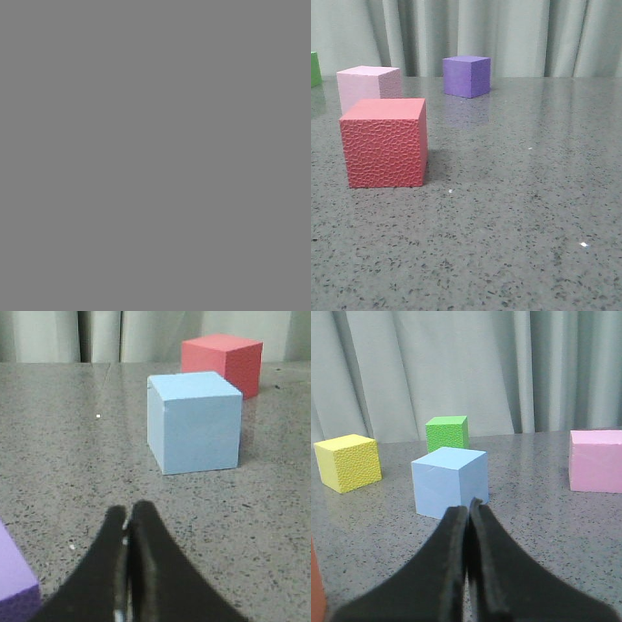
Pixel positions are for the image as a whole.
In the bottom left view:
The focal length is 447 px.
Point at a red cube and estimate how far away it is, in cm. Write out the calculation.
Position in the image: (223, 362)
Endpoints: (181, 356), (260, 371)
Size in the image = √((260 − 181)² + (371 − 356)²) = 80 px
Physical size ≈ 8.6 cm
Depth = focal length × physical size / size in the image = 447 × 8.6 / 80 = 48.1 cm
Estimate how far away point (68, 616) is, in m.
0.067
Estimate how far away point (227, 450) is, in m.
0.341
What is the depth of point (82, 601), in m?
0.071
